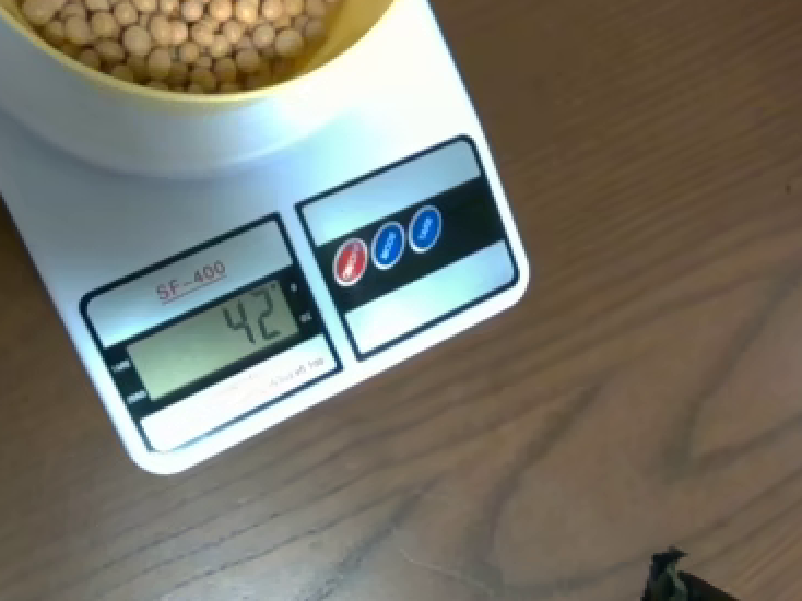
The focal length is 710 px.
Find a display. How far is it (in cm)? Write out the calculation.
Position in the image: (248, 324)
Endpoints: (137, 374), (286, 306)
Span in pixels = sqrt((286 - 137)^2 + (374 - 306)^2) = 164 px
Physical span: about 5.1 cm
Depth = focal length * physical span / span in pixels = 710 * 5.1 / 164 = 22.1 cm
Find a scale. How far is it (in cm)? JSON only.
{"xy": [256, 280], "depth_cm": 22.4}
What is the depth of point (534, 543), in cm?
26.7
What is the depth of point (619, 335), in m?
0.278
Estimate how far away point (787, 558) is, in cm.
29.6
